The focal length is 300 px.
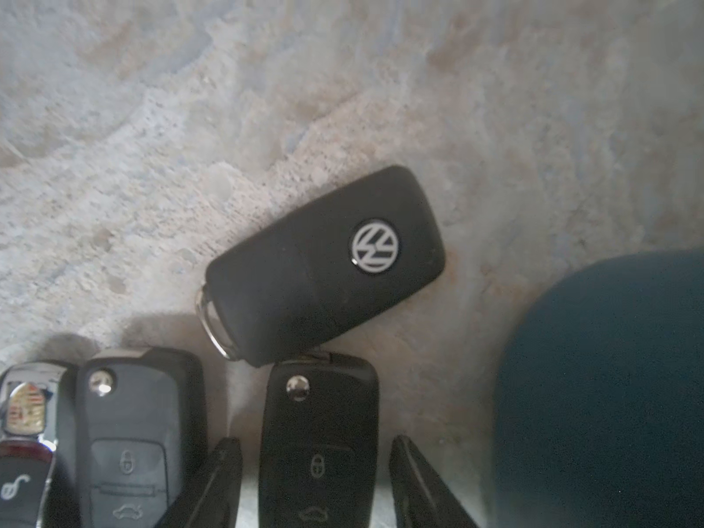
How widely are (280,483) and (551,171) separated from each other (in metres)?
0.122

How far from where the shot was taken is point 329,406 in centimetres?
7.8

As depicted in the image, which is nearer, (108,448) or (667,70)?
(108,448)

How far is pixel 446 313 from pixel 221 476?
80mm

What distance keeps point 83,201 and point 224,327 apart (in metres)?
0.061

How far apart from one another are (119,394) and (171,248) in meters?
0.042

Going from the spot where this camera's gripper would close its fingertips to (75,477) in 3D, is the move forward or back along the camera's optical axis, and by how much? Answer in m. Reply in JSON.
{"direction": "back", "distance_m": 0.019}

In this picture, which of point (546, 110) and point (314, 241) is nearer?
point (314, 241)

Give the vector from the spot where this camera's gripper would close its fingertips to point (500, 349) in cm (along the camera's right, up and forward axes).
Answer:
(6.1, 2.7, 1.4)

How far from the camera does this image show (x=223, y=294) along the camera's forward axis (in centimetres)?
7.6

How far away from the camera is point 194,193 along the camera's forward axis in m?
0.090

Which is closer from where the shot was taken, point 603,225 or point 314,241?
point 314,241

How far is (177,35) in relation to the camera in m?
0.087

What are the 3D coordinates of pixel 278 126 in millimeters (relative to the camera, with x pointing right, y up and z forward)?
(-24, 40, 93)

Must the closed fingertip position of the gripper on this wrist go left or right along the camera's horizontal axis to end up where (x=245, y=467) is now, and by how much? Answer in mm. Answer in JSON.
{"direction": "left", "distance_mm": 25}

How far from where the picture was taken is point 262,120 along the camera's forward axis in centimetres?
9.2

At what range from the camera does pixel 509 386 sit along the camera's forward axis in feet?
0.312

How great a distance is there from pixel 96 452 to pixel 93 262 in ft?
0.175

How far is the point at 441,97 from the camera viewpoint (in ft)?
0.329

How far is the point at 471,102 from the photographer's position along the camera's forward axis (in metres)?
0.102

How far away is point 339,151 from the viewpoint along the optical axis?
0.096m

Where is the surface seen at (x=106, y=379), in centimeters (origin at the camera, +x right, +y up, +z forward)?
(-7.0, -3.1, 7.5)

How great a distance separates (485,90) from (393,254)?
0.206 feet

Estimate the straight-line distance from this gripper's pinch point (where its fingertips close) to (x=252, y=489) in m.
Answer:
0.030

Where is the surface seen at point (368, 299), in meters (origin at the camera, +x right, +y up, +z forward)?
(0.004, -0.009, 0.079)
